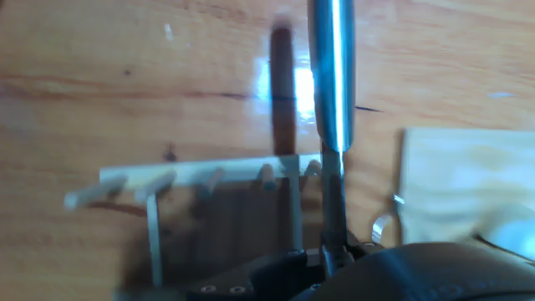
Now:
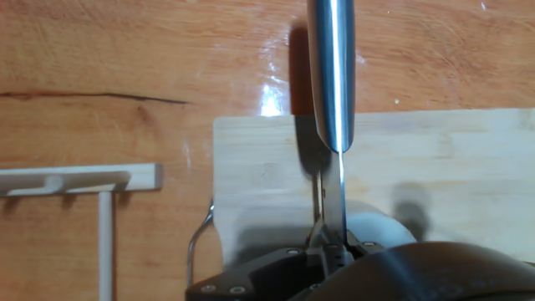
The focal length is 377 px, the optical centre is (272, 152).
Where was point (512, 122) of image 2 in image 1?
out of view
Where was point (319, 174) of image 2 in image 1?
hidden
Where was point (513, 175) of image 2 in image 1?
out of view
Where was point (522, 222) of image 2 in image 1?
out of view
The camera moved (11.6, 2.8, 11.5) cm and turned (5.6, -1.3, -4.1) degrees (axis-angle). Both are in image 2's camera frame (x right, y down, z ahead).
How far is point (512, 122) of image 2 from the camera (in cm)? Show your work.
Match in image 1: out of view, so can't triangulate
Depth ~ 29.0 cm
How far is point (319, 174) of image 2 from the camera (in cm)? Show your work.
Match in image 1: hidden, so can't triangulate
Depth ~ 28.5 cm
